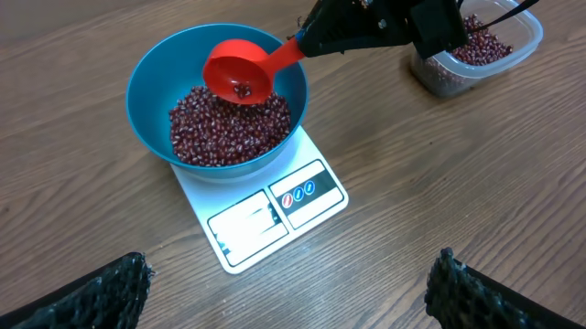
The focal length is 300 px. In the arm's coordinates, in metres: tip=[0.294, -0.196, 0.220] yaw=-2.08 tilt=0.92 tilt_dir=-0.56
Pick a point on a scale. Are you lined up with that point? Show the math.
Scale: pixel (265, 219)
Where the gripper would land if lowered vertically: (277, 299)
Gap right in the image ~ -0.015 m
Gap up in the image ~ 0.075 m
Image right, in the arm's axes = (cos(yaw), sin(yaw)) = (cos(-2.08), sin(-2.08)) = (-0.487, -0.873)
Image up, in the arm's axes = (-sin(yaw), cos(yaw)) = (0.873, -0.487)
Move = gap right * image right + gap up * image up = -0.015 * (-0.487, -0.873) + 0.075 * (0.873, -0.487) = (0.073, -0.023) m
Target = tip + move = (0.294, -0.196) + (0.073, -0.023) = (0.367, -0.219) m
Distance to move = sqrt(0.073**2 + (-0.023)**2) = 0.077 m
Lined up (within 0.02 m)? 0.077 >= 0.02, so no
